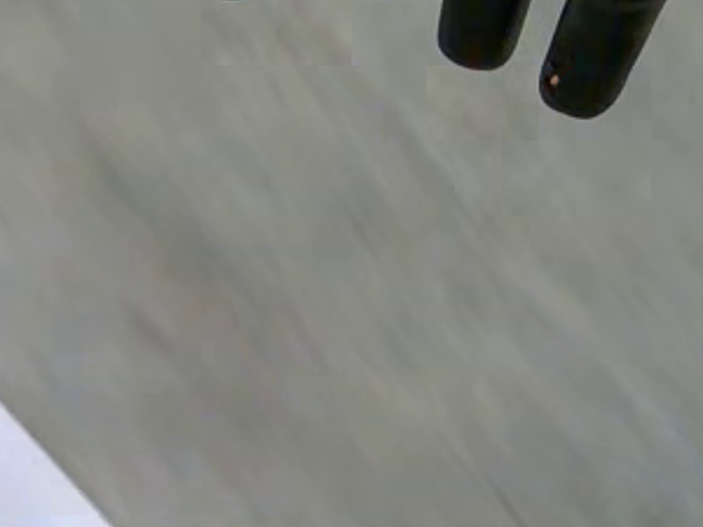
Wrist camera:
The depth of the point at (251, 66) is 528 millimetres.
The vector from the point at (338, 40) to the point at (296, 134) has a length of 56 millimetres.
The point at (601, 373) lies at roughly 562 millimetres from the camera.
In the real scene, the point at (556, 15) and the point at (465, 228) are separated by 122 millimetres, point to point.
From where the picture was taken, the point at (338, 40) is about 525 millimetres away.
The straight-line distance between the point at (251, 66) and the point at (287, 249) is 107 millimetres.
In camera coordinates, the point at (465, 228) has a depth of 546 millimetres.
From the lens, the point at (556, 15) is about 521 millimetres away.
